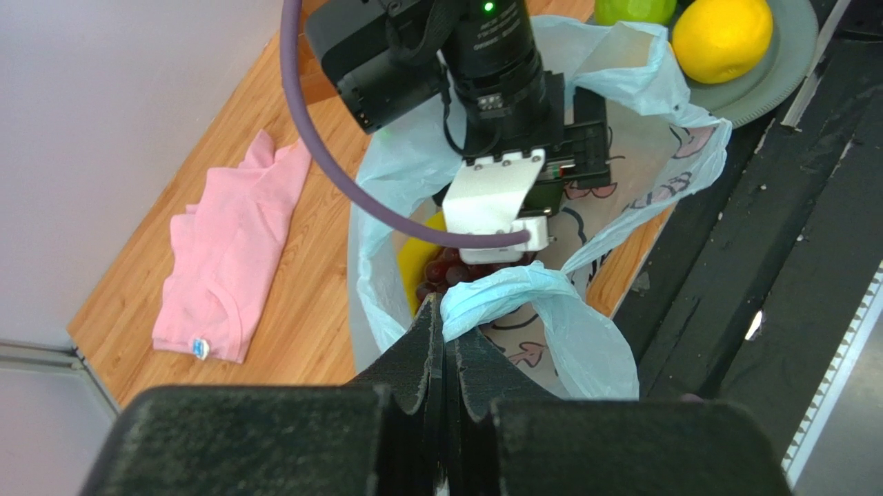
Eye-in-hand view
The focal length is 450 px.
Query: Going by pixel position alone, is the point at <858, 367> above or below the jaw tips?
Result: below
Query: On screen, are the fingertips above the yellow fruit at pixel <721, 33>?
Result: no
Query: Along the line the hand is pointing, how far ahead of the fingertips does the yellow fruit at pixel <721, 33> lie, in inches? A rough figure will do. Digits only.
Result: 12
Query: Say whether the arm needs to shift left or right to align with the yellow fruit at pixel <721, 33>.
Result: right
